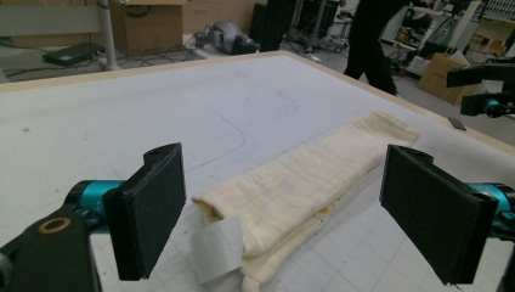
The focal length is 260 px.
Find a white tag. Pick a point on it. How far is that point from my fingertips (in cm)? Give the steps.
Where the fingertips would meet: at (280, 163), depth ≈ 11.4 cm
White tag: at (216, 247), depth ≈ 16.1 cm
Ahead = object depth - fingertip depth = 16.1 - 11.4 = 4.7 cm
Right of the fingertips ≈ -3.5 cm
Down from the fingertips ≈ 5.5 cm
Total distance = √(ahead² + right² + down²) = √(4.7² + (-3.5)² + 5.5²) = 8.0 cm
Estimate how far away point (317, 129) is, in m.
0.361
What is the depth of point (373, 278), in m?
0.193
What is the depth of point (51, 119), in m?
0.281
